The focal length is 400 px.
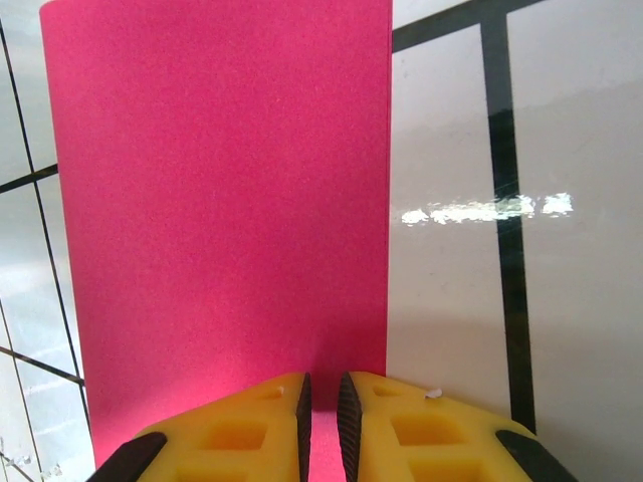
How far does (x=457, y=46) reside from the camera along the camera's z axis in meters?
0.065

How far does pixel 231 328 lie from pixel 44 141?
0.421ft

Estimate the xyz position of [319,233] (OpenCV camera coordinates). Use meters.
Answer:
(0.000, -0.003, 0.087)

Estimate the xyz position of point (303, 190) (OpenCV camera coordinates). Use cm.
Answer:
(-0.4, -1.2, 8.7)

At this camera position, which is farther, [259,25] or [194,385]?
[194,385]

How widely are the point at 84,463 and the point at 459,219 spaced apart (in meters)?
0.239

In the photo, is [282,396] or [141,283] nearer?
[282,396]

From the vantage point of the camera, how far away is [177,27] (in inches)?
4.03

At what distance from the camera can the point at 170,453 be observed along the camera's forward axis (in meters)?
0.059

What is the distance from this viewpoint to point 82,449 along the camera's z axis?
20.8 centimetres

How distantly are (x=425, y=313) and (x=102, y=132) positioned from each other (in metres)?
0.121

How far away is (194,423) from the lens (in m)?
0.067

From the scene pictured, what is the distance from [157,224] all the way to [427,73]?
90 mm

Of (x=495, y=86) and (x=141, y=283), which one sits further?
(x=141, y=283)

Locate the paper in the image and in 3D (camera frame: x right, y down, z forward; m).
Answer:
(221, 201), at (-0.026, -0.011, 0.103)

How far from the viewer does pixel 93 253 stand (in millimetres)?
153

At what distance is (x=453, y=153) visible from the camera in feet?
0.226

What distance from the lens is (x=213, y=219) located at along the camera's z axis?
0.347 feet
